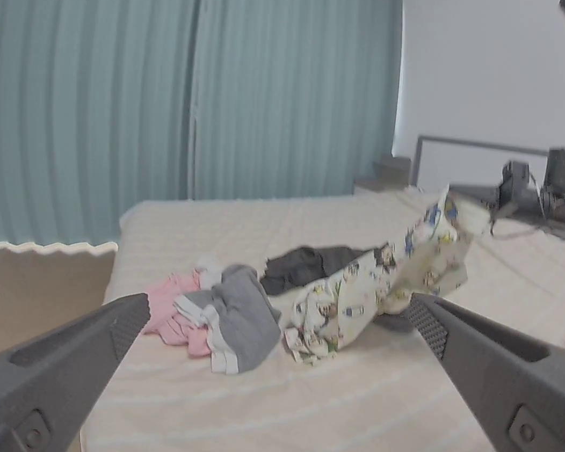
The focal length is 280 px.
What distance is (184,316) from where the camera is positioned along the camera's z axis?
21.66 inches

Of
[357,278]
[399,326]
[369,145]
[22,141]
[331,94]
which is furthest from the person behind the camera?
[369,145]

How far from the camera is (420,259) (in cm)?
42.2

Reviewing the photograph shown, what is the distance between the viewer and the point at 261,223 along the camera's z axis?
1.257 meters

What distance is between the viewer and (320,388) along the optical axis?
0.481 meters

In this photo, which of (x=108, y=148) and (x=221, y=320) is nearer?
(x=221, y=320)

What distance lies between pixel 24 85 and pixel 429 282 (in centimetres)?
203.3

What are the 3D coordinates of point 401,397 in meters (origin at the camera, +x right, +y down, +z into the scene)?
(0.209, 0.317, 0.456)

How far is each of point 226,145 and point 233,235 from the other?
0.848 meters

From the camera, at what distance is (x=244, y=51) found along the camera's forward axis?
5.017ft

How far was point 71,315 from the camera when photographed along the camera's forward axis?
1090mm

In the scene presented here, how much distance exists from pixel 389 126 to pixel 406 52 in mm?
685

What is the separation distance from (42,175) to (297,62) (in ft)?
6.050

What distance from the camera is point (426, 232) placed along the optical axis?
1.311ft

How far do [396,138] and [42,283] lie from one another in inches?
107.95

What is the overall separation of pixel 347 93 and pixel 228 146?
40.14 inches

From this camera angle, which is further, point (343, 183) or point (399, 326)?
point (343, 183)

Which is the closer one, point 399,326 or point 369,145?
point 399,326

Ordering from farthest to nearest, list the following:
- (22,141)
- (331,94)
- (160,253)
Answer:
(331,94) > (22,141) > (160,253)

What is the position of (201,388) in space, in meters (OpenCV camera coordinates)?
(-0.138, 0.292, 0.462)

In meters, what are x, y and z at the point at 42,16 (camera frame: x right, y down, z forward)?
(-1.406, -1.100, 0.961)

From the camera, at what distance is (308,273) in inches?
30.94

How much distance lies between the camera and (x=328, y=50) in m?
1.748
